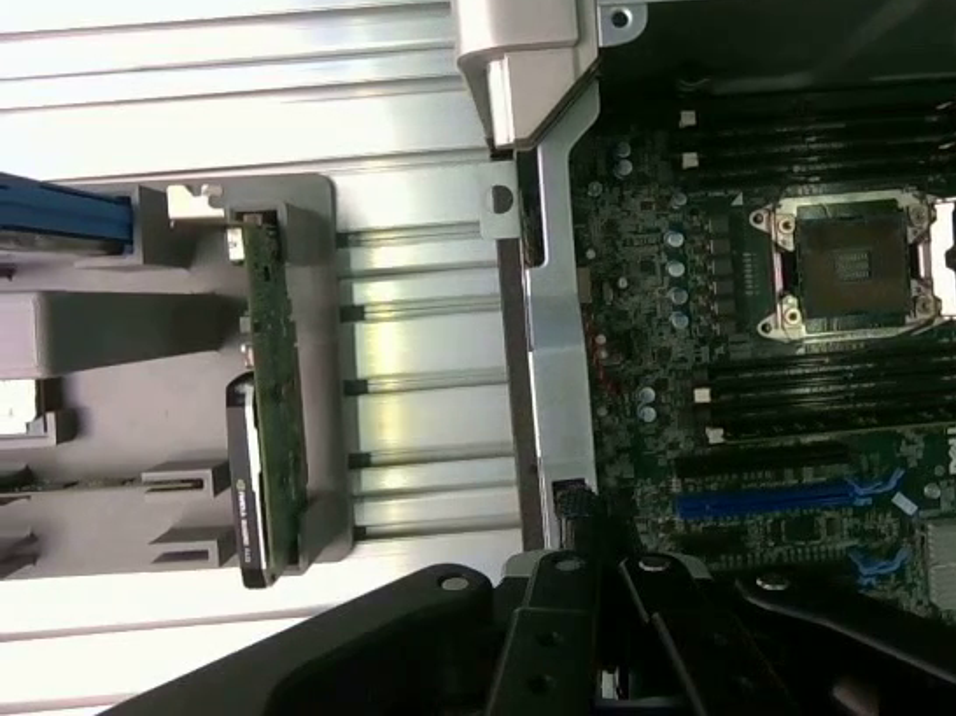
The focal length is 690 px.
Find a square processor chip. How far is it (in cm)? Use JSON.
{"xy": [853, 259], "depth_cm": 35.2}
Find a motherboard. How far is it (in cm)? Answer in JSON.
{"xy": [850, 303], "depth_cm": 35.3}
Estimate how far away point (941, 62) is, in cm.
31.9
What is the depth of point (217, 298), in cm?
36.3
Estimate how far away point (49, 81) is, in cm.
36.8
